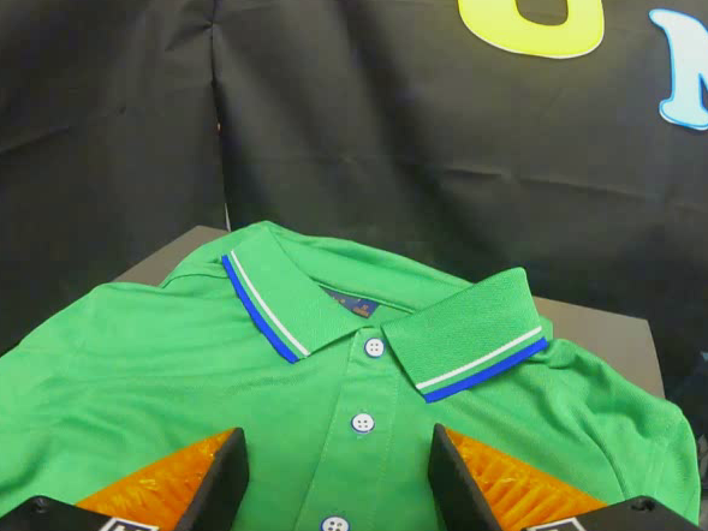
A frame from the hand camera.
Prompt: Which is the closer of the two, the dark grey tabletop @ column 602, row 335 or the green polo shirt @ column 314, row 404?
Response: the green polo shirt

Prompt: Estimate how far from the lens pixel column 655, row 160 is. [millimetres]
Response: 565 millimetres

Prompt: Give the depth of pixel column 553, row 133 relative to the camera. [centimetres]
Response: 64.2 centimetres

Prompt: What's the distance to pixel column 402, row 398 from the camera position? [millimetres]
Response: 160 millimetres

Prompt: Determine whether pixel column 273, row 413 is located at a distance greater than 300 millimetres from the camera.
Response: no

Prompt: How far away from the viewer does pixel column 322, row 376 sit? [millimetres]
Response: 171 millimetres

